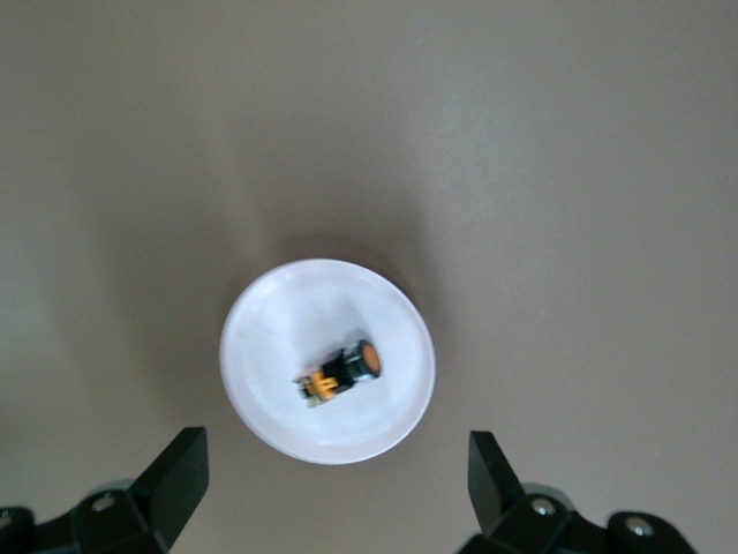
What distance separates the white plate at pixel 276,347 from the camera (mm)? roughly 403 millimetres
Say the depth of the orange switch at pixel 341,369. (in mm) roughly 366 millimetres
does the surface at 77,189 exceed 200 millimetres in distance from the camera
(Y/N) Y
quick check: the surface at 602,521 or the surface at 512,50 closer to cam? the surface at 512,50
Estimate the distance from the camera to the surface at 233,275. (in mm) roughly 399 millimetres
